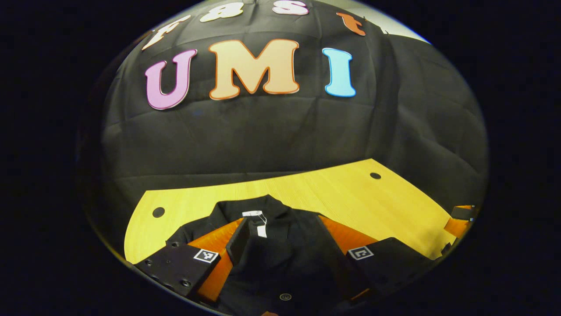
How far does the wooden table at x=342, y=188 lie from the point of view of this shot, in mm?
Estimated at 432 mm.

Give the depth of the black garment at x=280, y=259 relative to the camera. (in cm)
Somewhere near 20.0 cm.

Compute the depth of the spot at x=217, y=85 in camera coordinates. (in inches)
Estimated at 15.6 in.

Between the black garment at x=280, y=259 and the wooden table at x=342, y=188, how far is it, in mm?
It's about 328 mm.

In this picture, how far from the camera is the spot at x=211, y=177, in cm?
Somewhere near 56.8 cm.

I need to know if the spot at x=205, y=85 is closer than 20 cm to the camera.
no

